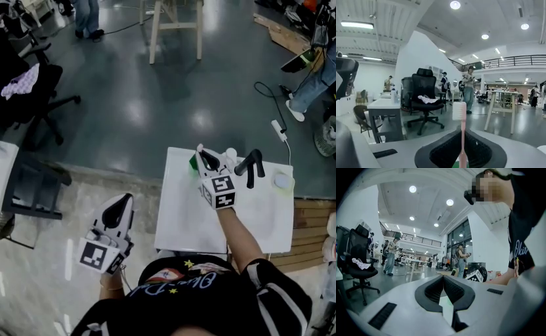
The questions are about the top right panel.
Query: In this image, which is closer: the spot at pixel (x=468, y=43) or the spot at pixel (x=519, y=34)?
Result: the spot at pixel (x=519, y=34)
Query: In this image, is the spot at pixel (x=475, y=119) over 2 feet away from the camera? Write 1 for yes and 0 for no.
Result: 1
Query: When you look at this picture and think about how far things are from the camera, which would you say is nearer, the spot at pixel (x=444, y=130) or the spot at pixel (x=482, y=84)?
Result: the spot at pixel (x=444, y=130)
Query: camera to the spot at pixel (x=423, y=99) distance pls
I need it in feet. Round it. Write numbers in words.
Result: four feet
Query: How far does the camera sit from the spot at pixel (x=516, y=116)? I need it in feet. Round it. Write numbers in words.
Result: four feet
Query: If I drew a straight line from the spot at pixel (x=475, y=119) to the spot at pixel (x=482, y=84), how long would it be? I need it in feet. Round it. Write numbers in words.
Result: fifteen feet
Query: Not the pixel distance, the real one: how far is the spot at pixel (x=516, y=116) from the spot at pixel (x=444, y=130)? I need it in feet. Round it. Write numbers in words.
Result: seven feet
